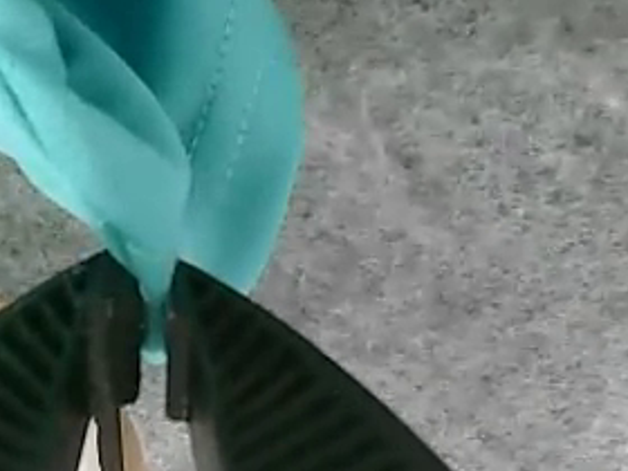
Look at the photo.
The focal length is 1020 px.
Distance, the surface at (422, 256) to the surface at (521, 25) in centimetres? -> 5.3 cm
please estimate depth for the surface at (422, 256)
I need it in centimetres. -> 20.3 cm
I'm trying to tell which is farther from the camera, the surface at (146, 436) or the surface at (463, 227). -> the surface at (146, 436)
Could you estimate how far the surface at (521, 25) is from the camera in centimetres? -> 16.8 cm
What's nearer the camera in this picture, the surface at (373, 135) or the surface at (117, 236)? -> the surface at (117, 236)
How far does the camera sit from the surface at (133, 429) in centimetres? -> 24.4 cm
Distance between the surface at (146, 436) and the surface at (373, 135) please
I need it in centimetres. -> 10.2 cm
